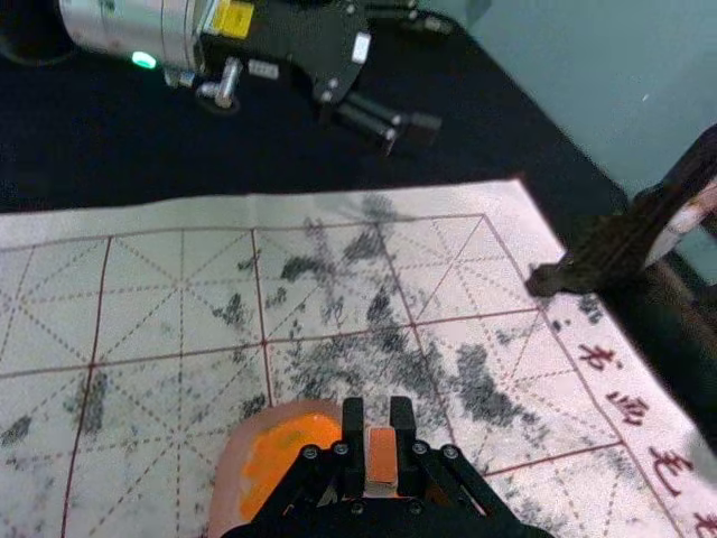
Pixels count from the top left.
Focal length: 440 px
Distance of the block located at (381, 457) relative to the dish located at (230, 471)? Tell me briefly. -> About 10.9 centimeters, straight-line.
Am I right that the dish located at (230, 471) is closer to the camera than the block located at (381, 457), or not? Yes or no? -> No.
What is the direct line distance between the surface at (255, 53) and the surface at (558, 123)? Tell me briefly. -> Looks like 37.3 centimeters.
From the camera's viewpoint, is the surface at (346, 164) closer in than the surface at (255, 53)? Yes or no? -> No.
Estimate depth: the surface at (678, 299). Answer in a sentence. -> I'd say 25.9 centimeters.
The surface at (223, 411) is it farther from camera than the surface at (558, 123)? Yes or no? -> No.
